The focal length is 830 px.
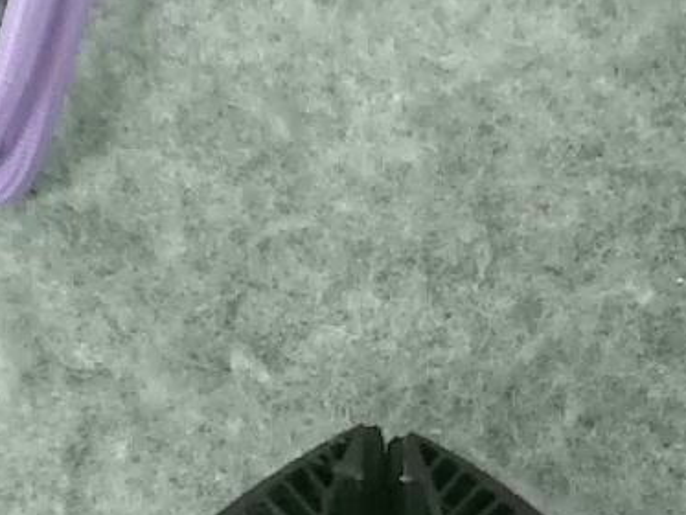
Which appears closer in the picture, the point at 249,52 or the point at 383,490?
the point at 383,490

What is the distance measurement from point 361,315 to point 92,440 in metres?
0.046

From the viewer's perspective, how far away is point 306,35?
146 mm

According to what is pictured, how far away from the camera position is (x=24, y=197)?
144mm

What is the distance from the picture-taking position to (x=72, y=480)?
0.135 metres

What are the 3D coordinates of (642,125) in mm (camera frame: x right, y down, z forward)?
(51, -23, 139)

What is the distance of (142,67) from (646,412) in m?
0.101

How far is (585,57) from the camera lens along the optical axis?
142 millimetres

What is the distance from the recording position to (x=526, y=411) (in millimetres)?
131

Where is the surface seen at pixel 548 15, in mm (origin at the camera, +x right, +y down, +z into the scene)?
(36, -42, 144)

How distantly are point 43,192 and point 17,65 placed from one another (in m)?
0.020

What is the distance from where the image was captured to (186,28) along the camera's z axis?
147 mm

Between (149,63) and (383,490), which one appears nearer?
(383,490)

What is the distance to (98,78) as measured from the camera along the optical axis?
0.147m

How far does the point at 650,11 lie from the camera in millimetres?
143

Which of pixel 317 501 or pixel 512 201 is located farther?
pixel 512 201

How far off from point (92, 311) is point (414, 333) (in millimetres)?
52

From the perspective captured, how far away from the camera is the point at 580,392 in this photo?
0.131m

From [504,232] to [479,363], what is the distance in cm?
2.2

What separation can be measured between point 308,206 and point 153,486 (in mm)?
51

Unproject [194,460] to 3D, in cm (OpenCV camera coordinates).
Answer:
(-2.3, 3.2, 13.4)
